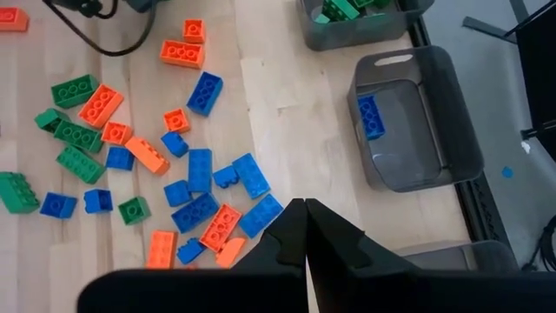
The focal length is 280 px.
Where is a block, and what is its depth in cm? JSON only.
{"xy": [252, 177], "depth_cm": 42.2}
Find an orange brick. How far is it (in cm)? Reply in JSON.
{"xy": [101, 105], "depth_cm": 43.7}
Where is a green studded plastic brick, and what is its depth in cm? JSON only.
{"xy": [72, 92], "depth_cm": 43.6}
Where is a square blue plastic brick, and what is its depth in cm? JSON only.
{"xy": [207, 90], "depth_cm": 44.4}
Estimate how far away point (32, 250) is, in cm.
41.6
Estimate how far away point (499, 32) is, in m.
1.410
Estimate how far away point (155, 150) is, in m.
0.431
